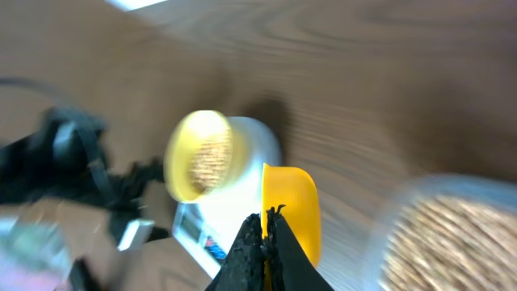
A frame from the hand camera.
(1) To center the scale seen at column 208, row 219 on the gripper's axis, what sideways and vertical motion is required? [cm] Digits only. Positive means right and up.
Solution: (-7.0, -18.7)
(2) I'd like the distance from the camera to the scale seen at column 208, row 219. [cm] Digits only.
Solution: 38.1
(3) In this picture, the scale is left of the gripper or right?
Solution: left
